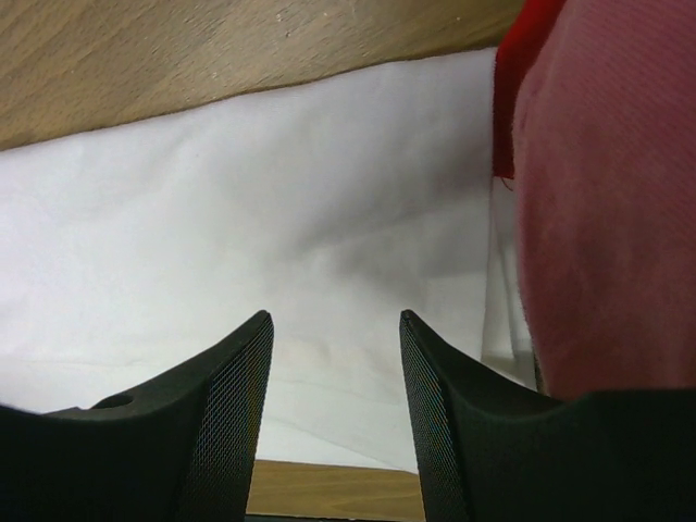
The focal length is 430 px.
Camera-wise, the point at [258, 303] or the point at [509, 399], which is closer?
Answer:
the point at [509, 399]
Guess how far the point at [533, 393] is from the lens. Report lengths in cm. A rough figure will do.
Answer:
about 8 cm
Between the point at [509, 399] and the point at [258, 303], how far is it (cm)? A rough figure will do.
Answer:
about 16 cm
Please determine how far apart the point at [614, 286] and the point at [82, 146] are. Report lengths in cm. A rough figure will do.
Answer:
about 20 cm
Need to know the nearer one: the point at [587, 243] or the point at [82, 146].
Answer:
the point at [587, 243]
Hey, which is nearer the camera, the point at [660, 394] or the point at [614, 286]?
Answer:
the point at [660, 394]
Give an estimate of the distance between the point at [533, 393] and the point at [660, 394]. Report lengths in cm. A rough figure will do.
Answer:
about 5 cm
